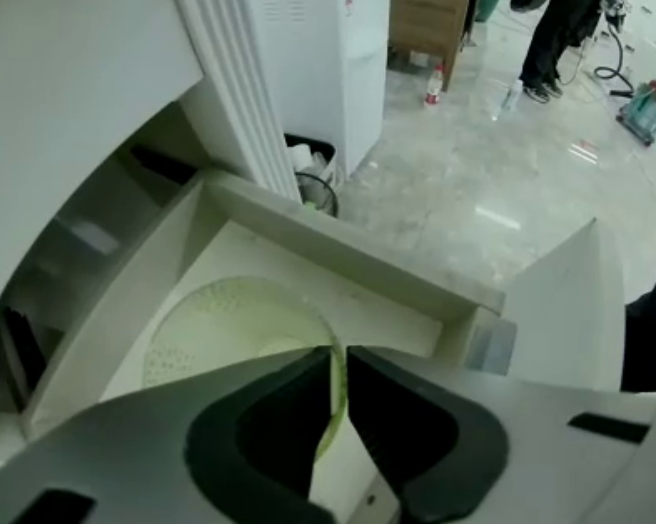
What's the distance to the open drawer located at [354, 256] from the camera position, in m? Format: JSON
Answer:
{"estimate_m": 0.158}
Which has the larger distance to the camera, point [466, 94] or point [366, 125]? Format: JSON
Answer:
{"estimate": "point [466, 94]"}
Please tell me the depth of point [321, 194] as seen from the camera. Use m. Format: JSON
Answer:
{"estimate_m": 0.708}
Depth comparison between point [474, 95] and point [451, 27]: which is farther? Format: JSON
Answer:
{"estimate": "point [474, 95]"}
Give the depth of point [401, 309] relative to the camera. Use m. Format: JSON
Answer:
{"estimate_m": 0.174}
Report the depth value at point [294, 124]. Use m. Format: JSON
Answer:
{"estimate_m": 0.756}
